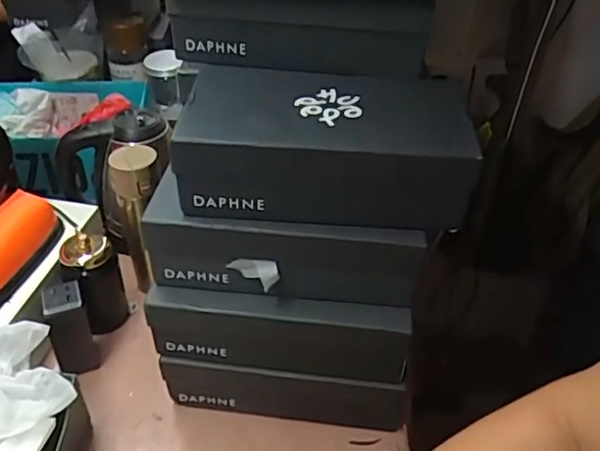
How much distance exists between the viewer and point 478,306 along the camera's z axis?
104.8 cm

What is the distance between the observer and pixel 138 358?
805 millimetres

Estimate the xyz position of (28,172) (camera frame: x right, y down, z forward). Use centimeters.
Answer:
(-47.2, -9.3, 100.1)

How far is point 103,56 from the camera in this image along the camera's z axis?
1152 millimetres

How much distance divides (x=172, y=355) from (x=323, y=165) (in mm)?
305

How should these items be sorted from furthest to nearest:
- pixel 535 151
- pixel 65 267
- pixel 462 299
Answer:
pixel 462 299 → pixel 535 151 → pixel 65 267

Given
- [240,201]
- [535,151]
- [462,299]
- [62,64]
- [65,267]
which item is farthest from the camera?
[62,64]

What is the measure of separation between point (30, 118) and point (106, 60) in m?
0.193

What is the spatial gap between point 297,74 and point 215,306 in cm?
28.4

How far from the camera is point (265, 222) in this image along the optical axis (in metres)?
0.591

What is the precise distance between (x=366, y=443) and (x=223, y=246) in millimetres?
316

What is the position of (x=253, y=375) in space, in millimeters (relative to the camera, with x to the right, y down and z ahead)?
(-56, 179, 690)

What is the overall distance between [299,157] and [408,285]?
0.191 metres

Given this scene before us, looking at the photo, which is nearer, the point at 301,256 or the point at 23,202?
the point at 301,256

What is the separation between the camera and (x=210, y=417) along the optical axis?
0.744 meters

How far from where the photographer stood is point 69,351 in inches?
30.87

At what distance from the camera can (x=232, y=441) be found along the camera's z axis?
0.718m

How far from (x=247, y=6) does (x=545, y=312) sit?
0.780 meters

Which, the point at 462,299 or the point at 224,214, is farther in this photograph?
the point at 462,299

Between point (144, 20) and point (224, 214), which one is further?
point (144, 20)

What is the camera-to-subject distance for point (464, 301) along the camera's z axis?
3.410 ft

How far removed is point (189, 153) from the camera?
0.547 meters

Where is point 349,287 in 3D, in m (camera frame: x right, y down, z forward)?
(0.054, 0.068, 0.628)
